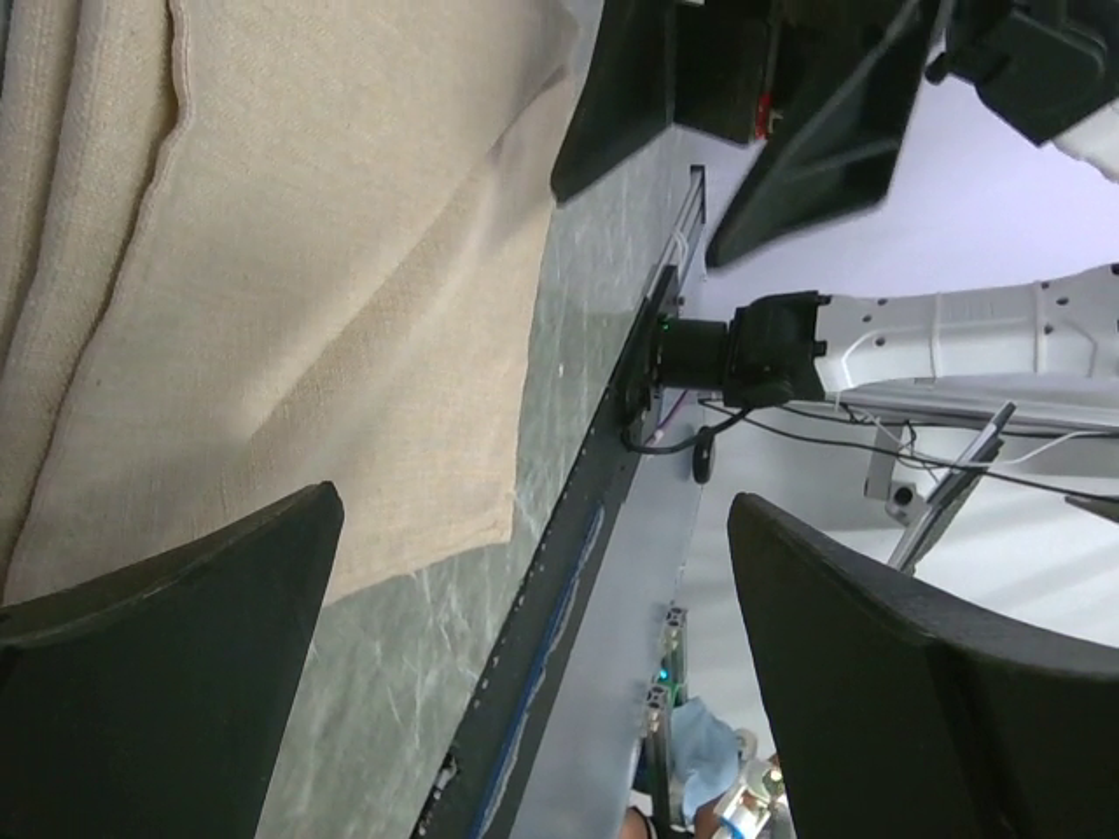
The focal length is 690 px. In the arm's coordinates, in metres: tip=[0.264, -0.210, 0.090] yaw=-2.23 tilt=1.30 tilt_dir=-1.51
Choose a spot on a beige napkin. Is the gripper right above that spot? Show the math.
Beige napkin: at (317, 318)
Where the gripper would land: (237, 467)
Gap right in the image ~ 0.033 m
Gap up in the image ~ 0.037 m
Image right, in the arm's axes = (cos(yaw), sin(yaw)) = (cos(-2.23), sin(-2.23)) = (-0.612, -0.790)
Image up, in the arm's axes = (-sin(yaw), cos(yaw)) = (0.790, -0.612)
Move = gap right * image right + gap up * image up = 0.033 * (-0.612, -0.790) + 0.037 * (0.790, -0.612) = (0.009, -0.049) m
Target = tip + move = (0.264, -0.210) + (0.009, -0.049) = (0.273, -0.259) m
Distance to move = sqrt(0.009**2 + (-0.049)**2) = 0.050 m
Lined up (within 0.02 m)? 0.050 >= 0.02, so no
